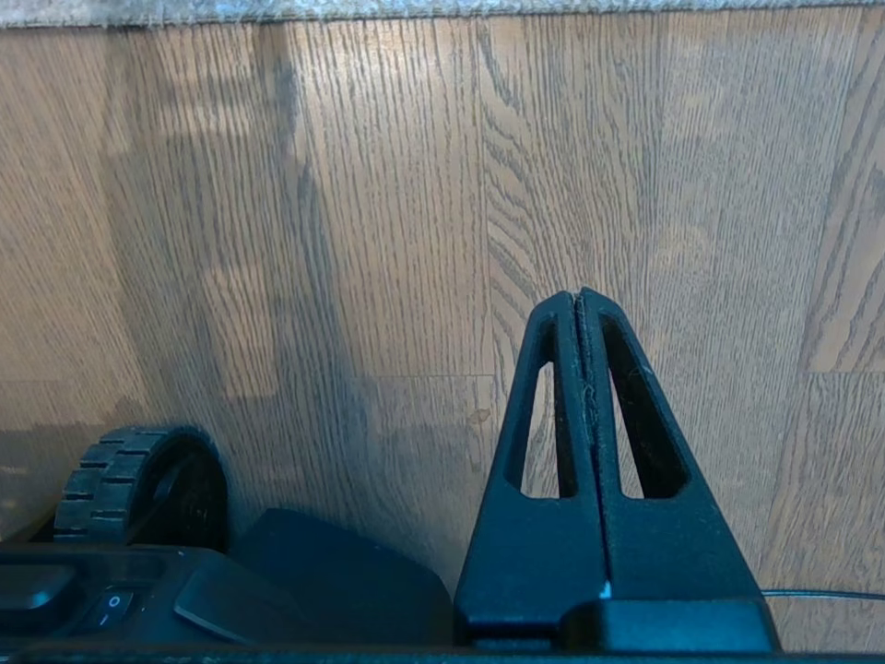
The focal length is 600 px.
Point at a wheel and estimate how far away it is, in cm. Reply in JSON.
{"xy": [146, 485], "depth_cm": 43.5}
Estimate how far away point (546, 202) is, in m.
0.43
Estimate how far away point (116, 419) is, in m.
0.53
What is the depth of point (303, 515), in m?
0.56
